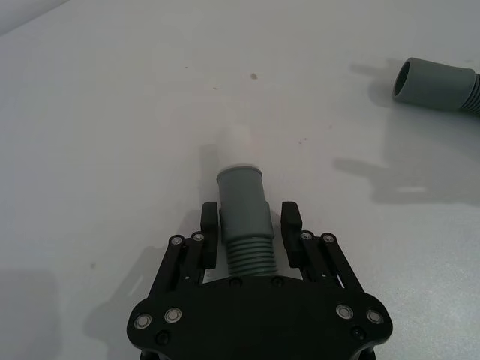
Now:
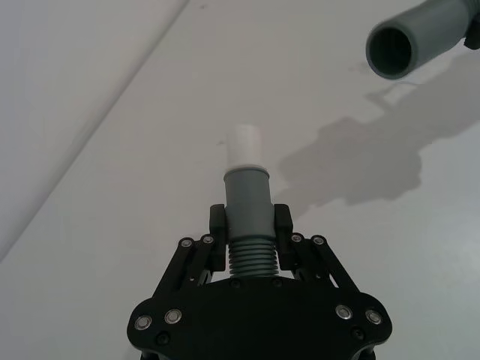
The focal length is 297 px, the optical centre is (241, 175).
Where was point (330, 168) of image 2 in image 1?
[371, 150]
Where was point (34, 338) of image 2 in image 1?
out of view
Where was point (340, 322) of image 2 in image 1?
on the gripper
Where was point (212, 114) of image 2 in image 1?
[240, 18]
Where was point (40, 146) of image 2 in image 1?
out of view
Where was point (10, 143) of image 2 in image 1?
out of view
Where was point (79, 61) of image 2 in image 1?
out of view
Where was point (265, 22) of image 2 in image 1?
out of view
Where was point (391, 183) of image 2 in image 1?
[448, 204]
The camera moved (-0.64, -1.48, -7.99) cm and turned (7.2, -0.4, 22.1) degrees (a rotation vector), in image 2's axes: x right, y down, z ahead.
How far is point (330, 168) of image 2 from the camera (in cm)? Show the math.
Same point in image 1: (371, 150)
Lens distortion: small
With the camera's turn undone = (371, 150) rotated by (-7.2, 0.4, -22.1) degrees = (360, 139)
Parallax in x = 360 - 330 = 30 px
Pixels from centre = 360 - 241 = 119 px
Depth = (focal length * move right - pixels from centre * move ahead) / parallax = (297 * (-0.64) - 119 * (-7.99)) / 30 = (-190.08 - (-950.81)) / 30 = 760.73 / 30 = 25.4 cm
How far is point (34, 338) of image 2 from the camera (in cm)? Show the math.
Same point in image 1: out of view, so can't triangulate
Depth by eye: about 19.9 cm
